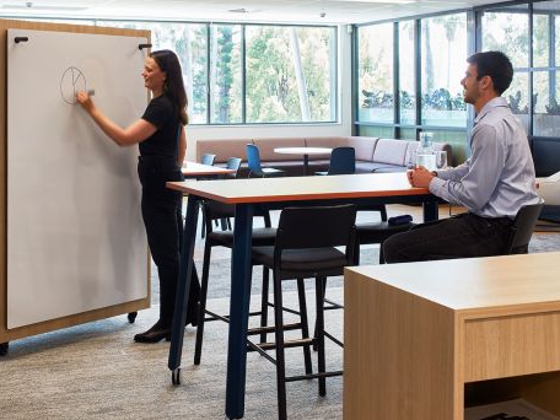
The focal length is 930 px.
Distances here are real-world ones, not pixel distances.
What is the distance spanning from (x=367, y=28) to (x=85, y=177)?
10.7 metres

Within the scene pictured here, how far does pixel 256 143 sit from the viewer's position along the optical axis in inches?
578

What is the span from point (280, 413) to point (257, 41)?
11.9m

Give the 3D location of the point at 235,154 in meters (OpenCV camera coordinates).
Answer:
(-0.71, -0.88, 14.54)

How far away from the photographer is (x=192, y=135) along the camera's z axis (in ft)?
48.4

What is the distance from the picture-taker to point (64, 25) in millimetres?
5218

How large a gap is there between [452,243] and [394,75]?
1063 cm

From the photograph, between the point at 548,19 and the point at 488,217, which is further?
the point at 548,19

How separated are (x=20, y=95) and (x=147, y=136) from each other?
0.73 meters

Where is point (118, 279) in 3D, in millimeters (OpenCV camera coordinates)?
(-985, 423, 5633)

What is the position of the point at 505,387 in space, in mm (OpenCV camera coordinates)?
(642, 506, 2687)

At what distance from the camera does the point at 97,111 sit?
5.27 m

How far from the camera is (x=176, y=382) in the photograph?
4.66m

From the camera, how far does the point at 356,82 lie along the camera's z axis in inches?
620

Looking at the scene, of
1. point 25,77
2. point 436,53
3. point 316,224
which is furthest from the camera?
point 436,53

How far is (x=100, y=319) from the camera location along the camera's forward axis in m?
5.67

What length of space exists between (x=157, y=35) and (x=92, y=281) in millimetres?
9698

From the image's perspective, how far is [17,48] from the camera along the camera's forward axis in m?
4.96

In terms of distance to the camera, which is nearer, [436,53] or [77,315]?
[77,315]

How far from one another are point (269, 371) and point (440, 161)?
203 centimetres

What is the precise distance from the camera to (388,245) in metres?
4.43

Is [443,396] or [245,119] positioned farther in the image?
[245,119]

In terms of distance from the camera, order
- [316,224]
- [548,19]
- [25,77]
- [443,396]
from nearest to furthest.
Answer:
1. [443,396]
2. [316,224]
3. [25,77]
4. [548,19]
